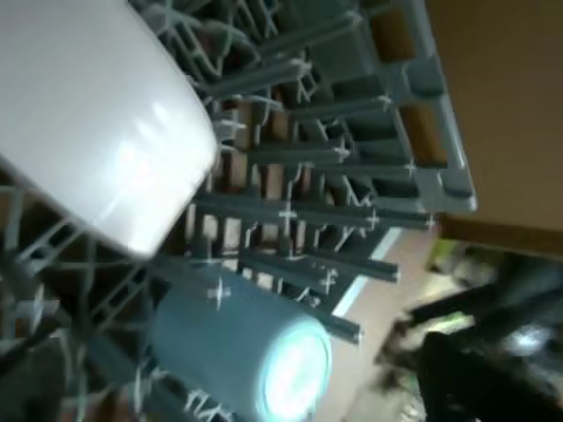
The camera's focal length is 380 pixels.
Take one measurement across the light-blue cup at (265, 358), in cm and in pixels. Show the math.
True size: about 10.4 cm
Edge pixels: (159, 306), (325, 388)
Size in the image = sqrt((325 - 159)^2 + (388 - 306)^2) = 185 px
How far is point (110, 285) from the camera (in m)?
0.225
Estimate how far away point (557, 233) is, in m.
0.439
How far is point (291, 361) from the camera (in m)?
0.182
